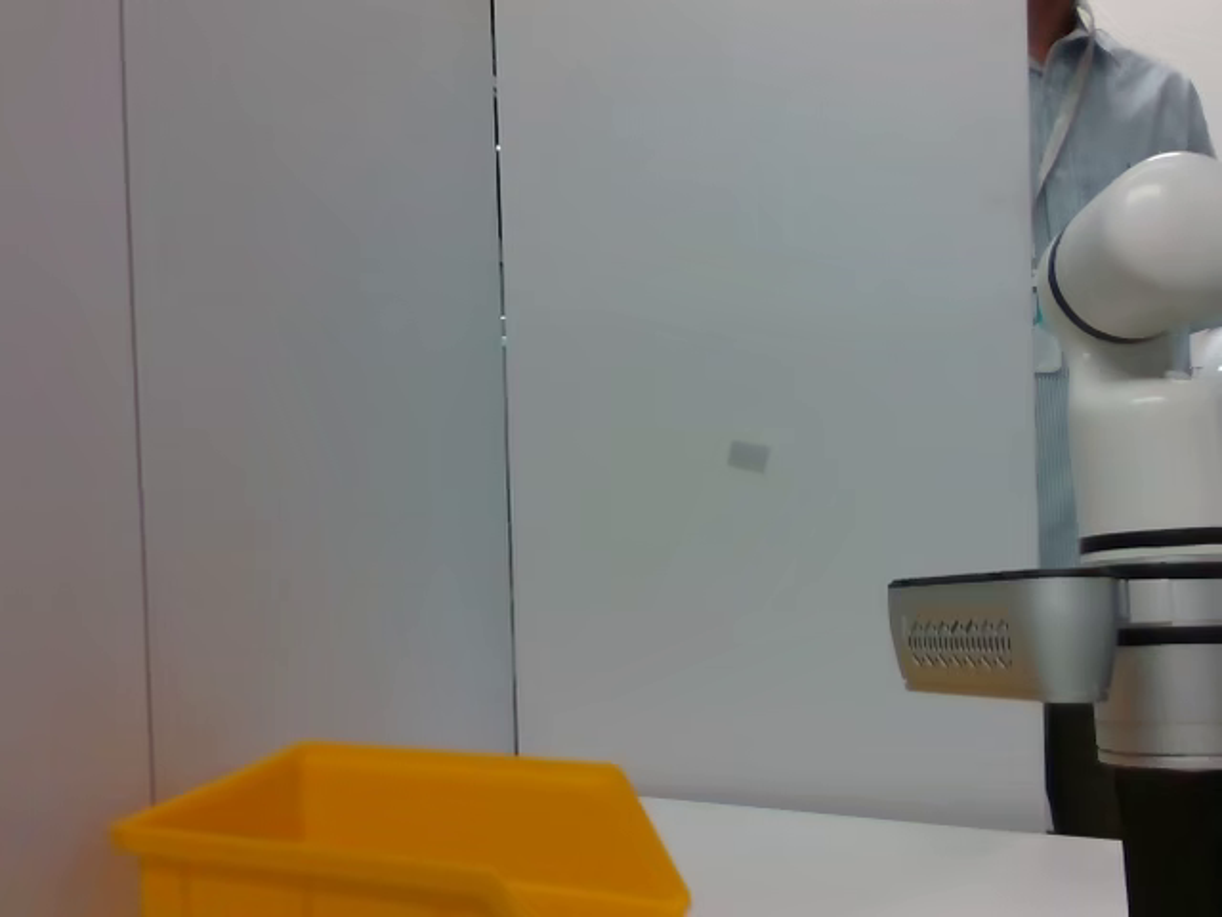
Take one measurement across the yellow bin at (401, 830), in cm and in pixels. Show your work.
Actual size ≈ 24.0 cm
Edges: (113, 830), (655, 830)
Apparent size = 655 - 113 = 542 px
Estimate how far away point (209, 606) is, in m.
0.603
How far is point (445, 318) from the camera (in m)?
0.852
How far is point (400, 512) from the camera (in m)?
0.781
